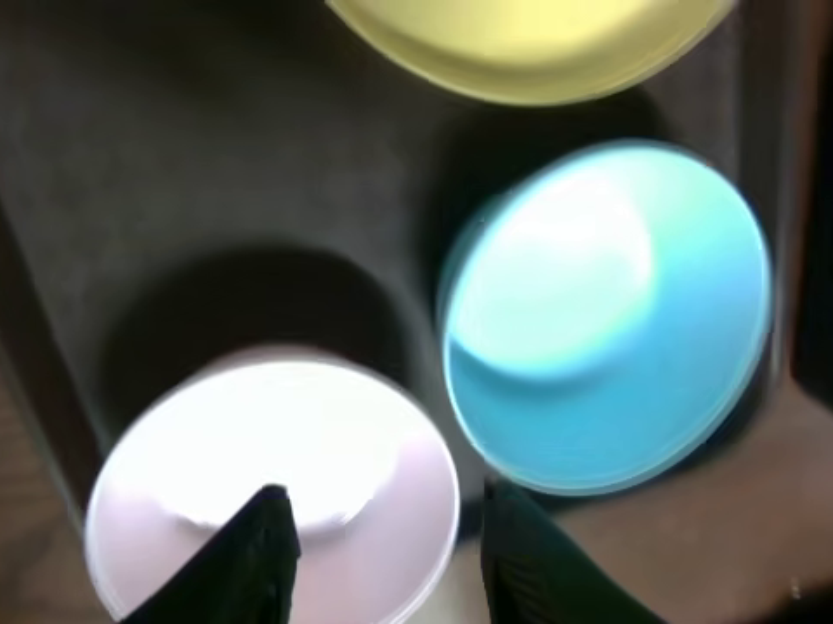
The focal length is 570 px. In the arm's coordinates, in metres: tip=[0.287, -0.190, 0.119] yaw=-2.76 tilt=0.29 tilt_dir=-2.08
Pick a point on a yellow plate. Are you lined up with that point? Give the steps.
Yellow plate: pixel (530, 52)
Where the gripper would land: (314, 356)
Offset right in the picture ≈ 0.082 m
Offset up in the picture ≈ 0.093 m
Picture right, in the arm's axes = (cos(yaw), sin(yaw)) = (cos(-2.76), sin(-2.76)) = (-0.928, -0.372)
Picture up, in the arm's axes = (-sin(yaw), cos(yaw)) = (0.372, -0.928)
Move = offset right * picture right + offset up * picture up = 0.082 * (-0.928, -0.372) + 0.093 * (0.372, -0.928) = (-0.042, -0.117) m
New position = tip + move = (0.287, -0.190) + (-0.042, -0.117) = (0.245, -0.307) m
Length of the move = sqrt((-0.042)^2 + (-0.117)^2) = 0.124 m
Lined up (within 0.02 m)? 0.124 >= 0.02, so no
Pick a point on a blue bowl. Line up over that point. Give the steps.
Blue bowl: pixel (606, 285)
Where the gripper would land: (314, 356)
Offset right in the picture ≈ 0.126 m
Offset up in the picture ≈ 0.007 m
Picture right, in the arm's axes = (cos(yaw), sin(yaw)) = (cos(-2.76), sin(-2.76)) = (-0.928, -0.372)
Picture up, in the arm's axes = (-sin(yaw), cos(yaw)) = (0.372, -0.928)
Move = offset right * picture right + offset up * picture up = 0.126 * (-0.928, -0.372) + 0.007 * (0.372, -0.928) = (-0.114, -0.053) m
New position = tip + move = (0.287, -0.190) + (-0.114, -0.053) = (0.173, -0.243) m
Length of the move = sqrt((-0.114)^2 + (-0.053)^2) = 0.126 m
Lined up before the move (within 0.02 m)? 0.126 >= 0.02, so no
